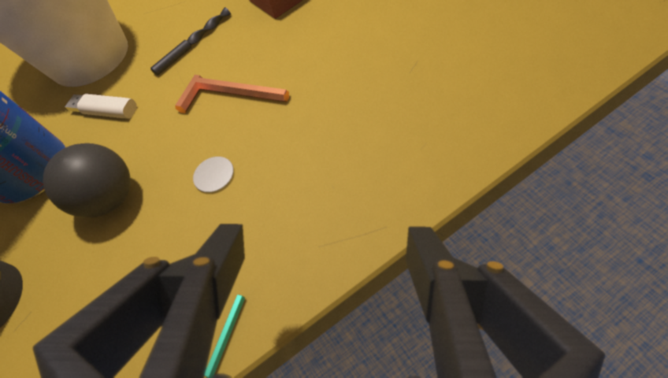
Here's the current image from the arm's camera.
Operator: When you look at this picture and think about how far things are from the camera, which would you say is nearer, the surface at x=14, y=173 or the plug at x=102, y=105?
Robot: The surface at x=14, y=173.
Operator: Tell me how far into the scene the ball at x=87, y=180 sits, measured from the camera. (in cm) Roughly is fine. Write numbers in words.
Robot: Twenty-one centimetres.
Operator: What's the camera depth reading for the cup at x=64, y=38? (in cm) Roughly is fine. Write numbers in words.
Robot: Twenty-seven centimetres.
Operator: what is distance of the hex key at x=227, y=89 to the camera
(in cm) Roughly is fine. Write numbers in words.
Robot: Twenty-seven centimetres.
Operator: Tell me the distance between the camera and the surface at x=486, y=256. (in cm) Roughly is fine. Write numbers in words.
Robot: Ninety-five centimetres.
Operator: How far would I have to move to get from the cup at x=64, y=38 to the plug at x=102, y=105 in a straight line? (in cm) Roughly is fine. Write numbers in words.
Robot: Five centimetres.
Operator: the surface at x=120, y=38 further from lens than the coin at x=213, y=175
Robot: Yes.
